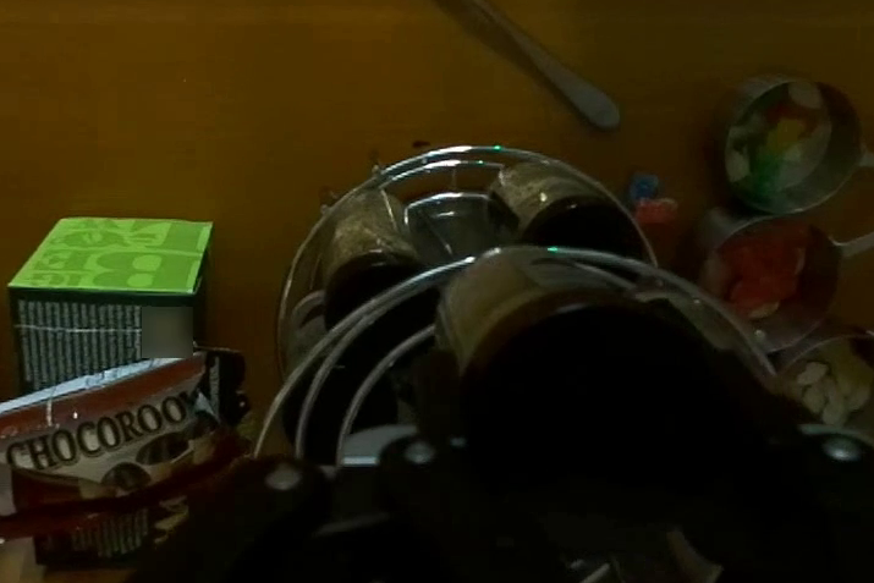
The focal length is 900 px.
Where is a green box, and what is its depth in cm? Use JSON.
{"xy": [109, 282], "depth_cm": 35.7}
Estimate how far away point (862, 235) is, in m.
0.450
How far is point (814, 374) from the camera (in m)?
0.460
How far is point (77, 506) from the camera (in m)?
0.361
